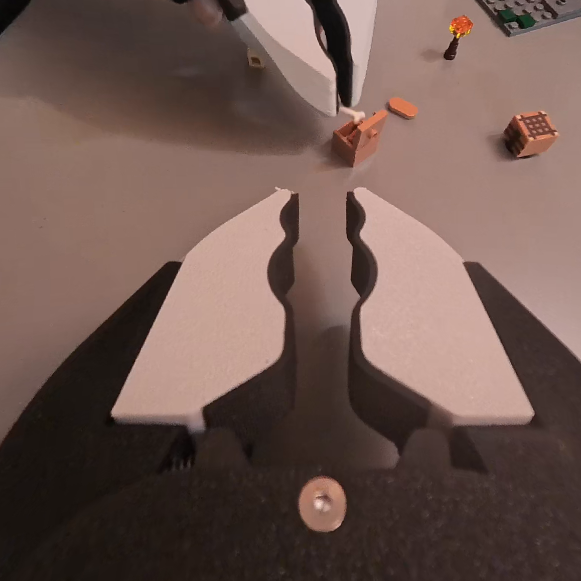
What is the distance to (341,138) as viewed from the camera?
0.176m

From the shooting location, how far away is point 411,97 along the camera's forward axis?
0.197 metres

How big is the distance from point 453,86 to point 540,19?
0.075 meters

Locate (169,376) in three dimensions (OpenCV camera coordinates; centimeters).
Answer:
(-2.0, 1.3, 7.5)

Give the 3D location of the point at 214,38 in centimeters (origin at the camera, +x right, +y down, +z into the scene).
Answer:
(-4.3, -14.5, 21.4)

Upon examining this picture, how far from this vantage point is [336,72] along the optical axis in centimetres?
15.7

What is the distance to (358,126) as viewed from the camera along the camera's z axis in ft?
0.544

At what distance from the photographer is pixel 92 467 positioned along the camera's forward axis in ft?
0.212

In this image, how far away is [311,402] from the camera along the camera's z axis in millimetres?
159

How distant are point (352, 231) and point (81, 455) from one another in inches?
3.18

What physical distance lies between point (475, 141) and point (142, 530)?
20.2 centimetres

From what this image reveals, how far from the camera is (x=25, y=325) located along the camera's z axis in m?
0.172

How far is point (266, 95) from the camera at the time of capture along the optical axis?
7.90 inches

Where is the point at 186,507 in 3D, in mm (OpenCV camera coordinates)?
(-12, 25, 56)

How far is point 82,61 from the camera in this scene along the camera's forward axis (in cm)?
21.1
